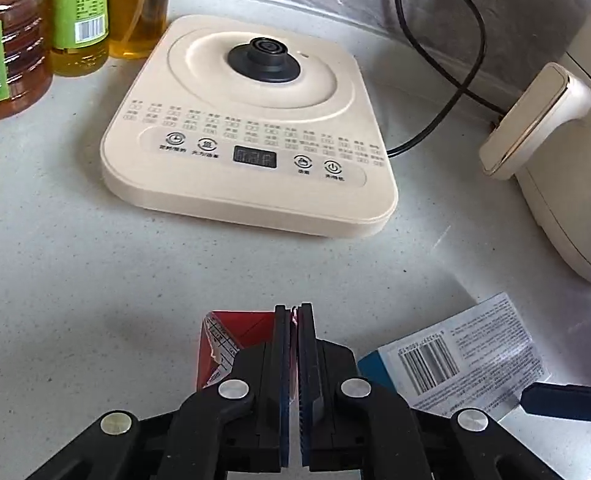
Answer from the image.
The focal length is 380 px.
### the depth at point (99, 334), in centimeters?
14.8

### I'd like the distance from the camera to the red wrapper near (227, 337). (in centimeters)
12.3

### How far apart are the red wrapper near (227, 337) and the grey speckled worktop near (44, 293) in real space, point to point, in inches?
3.9

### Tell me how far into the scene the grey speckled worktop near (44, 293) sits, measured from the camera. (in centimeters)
14.9

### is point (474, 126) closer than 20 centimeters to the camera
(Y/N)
N

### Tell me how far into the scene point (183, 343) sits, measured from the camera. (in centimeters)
15.9

